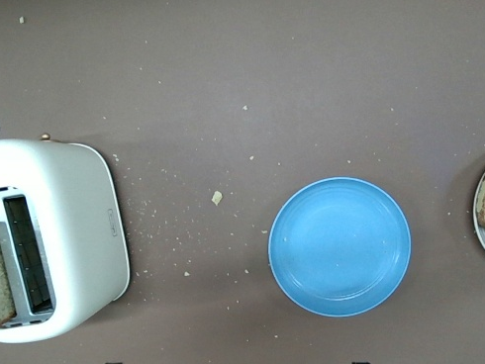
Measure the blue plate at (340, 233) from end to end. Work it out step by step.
Actual size ≈ 19.8 cm
Opposite edges: (268, 246), (410, 246)
Apparent size = 410 − 268 = 142 px
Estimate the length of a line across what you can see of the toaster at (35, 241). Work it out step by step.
Actual size ≈ 21.4 cm
Opposite edges: (14, 139), (56, 336)
Apparent size = √((56 − 14)² + (336 − 139)²) = 201 px
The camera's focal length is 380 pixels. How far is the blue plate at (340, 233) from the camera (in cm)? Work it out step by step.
Depth = focal length × actual size ÷ apparent size = 380 × 19.8 ÷ 142 = 53.0 cm
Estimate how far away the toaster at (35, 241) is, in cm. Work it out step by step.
Depth = focal length × actual size ÷ apparent size = 380 × 21.4 ÷ 201 = 40.5 cm
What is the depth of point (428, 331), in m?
0.572
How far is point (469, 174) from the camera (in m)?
0.542
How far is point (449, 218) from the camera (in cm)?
55.0
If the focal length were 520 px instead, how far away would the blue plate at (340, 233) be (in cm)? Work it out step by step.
Depth = focal length × actual size ÷ apparent size = 520 × 19.8 ÷ 142 = 72.5 cm
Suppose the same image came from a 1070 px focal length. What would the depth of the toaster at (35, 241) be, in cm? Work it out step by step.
Depth = focal length × actual size ÷ apparent size = 1070 × 21.4 ÷ 201 = 113.9 cm
